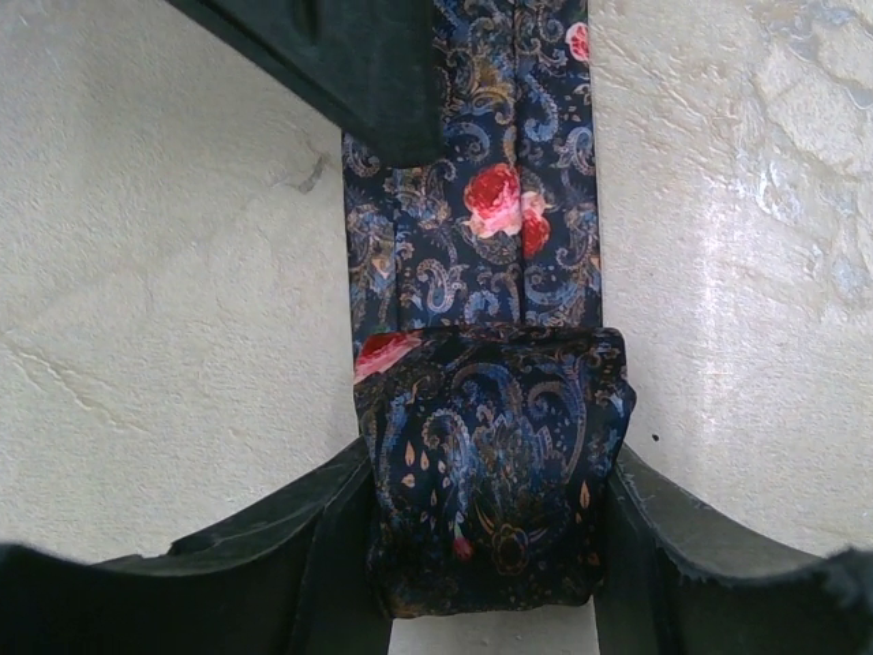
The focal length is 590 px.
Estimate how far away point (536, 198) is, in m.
0.159
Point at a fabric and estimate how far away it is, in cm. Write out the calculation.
Pixel: (493, 405)
Edge pixels: (490, 327), (510, 608)
Apparent size = √((510 − 490)² + (608 − 327)²) = 282 px
True size ≈ 5.7 cm
Depth = focal length × true size / apparent size = 590 × 5.7 / 282 = 11.9 cm
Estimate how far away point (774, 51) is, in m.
0.171
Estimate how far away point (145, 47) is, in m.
0.164
